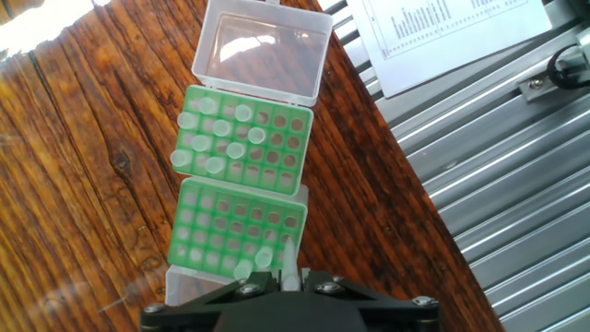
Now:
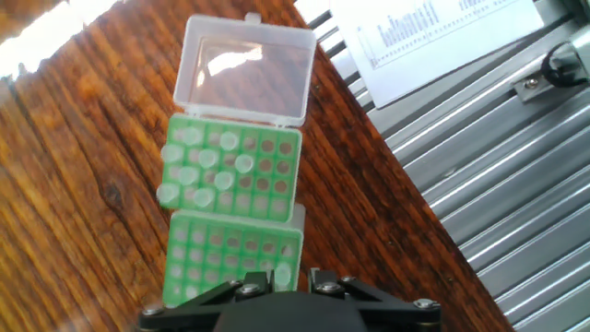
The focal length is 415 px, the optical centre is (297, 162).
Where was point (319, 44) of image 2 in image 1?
[334, 31]
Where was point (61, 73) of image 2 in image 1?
[80, 42]
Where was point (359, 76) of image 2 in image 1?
[370, 65]
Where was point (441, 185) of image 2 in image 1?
[441, 177]
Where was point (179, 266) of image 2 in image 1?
[186, 229]
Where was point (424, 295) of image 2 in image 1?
[417, 283]
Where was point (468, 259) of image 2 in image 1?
[462, 250]
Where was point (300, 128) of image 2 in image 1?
[312, 108]
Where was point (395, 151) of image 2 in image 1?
[398, 141]
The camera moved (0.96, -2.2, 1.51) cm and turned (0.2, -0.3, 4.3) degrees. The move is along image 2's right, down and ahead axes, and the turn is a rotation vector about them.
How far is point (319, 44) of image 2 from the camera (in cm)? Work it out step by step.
In image 1: (334, 31)
Lens distortion: small
Corrected for the turn = (334, 31) rotated by (-0.2, 0.3, -4.3) degrees = (326, 30)
Parallax in y = 30 − 44 = -14 px
Pixels from centre = 30 − 162 = -132 px
Depth = (focal length × move down − pixels from centre × move ahead) / parallax = (415 × (-2.2) − (-132) × 1.51) / (-14) = (-913 − (-199.32)) / (-14) = -713.68 / (-14) = 51.0 cm
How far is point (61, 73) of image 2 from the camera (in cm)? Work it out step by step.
In image 1: (80, 42)
Lens distortion: small
Corrected for the turn = (80, 42) rotated by (-0.2, 0.3, -4.3) degrees = (75, 60)
Parallax in x = 75 − 61 = 14 px
Pixels from centre = 75 − 297 = -222 px
Depth = (focal length × move right − pixels from centre × move ahead) / parallax = (415 × 0.96 − (-222) × 1.51) / 14 = (398.4 − (-335.22)) / 14 = 733.62 / 14 = 52.4 cm
